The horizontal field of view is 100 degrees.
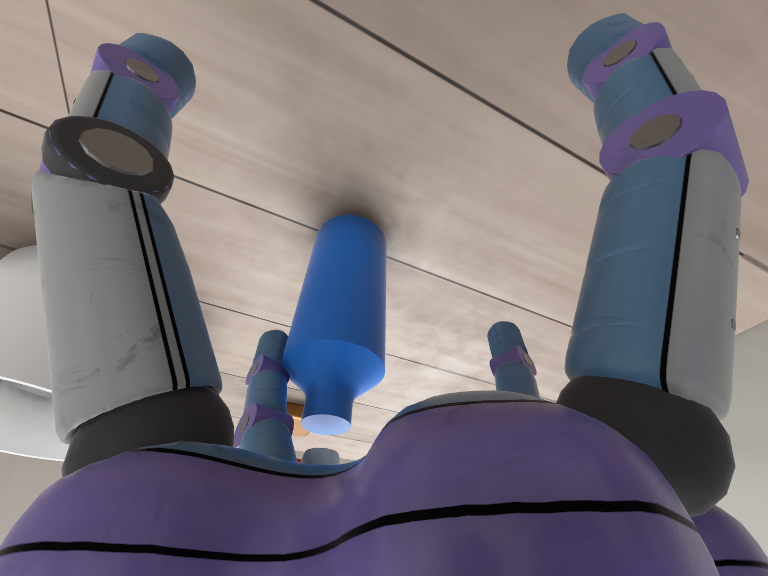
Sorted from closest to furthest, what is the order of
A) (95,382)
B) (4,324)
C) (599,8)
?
(95,382)
(599,8)
(4,324)

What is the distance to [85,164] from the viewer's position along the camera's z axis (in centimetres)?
6.3

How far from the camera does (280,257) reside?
12.39 inches

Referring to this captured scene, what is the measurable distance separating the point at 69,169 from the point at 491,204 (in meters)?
0.263

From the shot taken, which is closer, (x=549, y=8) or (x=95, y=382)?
(x=95, y=382)

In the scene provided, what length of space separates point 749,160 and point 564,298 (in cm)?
17.2

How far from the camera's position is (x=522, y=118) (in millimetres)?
224

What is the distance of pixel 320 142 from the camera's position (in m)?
0.237

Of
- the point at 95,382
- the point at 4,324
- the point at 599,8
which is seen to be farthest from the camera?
the point at 4,324

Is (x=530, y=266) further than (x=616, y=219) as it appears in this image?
Yes

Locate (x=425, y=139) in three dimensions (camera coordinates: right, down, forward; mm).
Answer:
(30, -109, 235)

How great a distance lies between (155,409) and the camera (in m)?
0.049

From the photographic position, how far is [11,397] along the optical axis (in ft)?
1.157

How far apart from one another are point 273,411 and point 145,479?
134mm

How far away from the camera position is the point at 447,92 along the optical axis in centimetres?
21.4

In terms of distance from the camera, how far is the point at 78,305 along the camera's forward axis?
0.172ft

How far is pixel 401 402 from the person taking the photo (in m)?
0.526

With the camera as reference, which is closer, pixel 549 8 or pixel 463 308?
pixel 549 8

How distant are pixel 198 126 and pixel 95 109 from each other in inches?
7.32

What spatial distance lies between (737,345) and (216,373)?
2355 mm

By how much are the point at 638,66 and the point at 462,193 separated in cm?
18.3

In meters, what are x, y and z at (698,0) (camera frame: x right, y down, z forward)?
(0.177, -0.162, 0.180)

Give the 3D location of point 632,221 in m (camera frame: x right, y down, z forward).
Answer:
(0.047, -0.013, 0.061)
